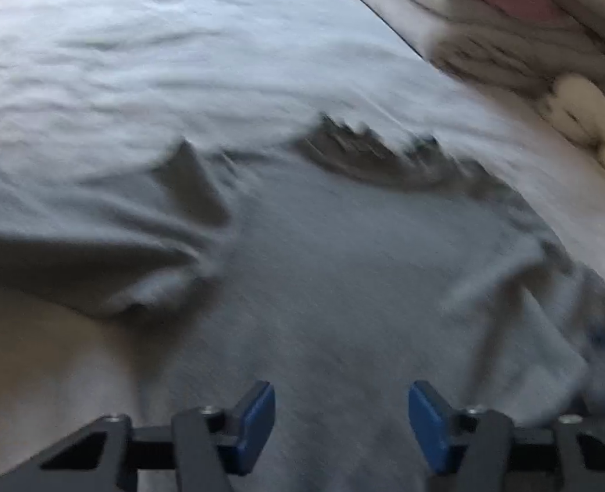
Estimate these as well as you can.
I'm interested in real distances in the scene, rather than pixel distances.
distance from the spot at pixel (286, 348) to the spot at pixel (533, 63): 74.7cm
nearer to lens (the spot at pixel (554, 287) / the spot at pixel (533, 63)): The spot at pixel (554, 287)
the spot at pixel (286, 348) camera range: 21.8cm
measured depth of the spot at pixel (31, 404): 16.4cm
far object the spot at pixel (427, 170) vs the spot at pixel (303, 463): The spot at pixel (427, 170)
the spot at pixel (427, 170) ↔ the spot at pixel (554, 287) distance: 15.5cm
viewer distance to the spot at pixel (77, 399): 17.3cm
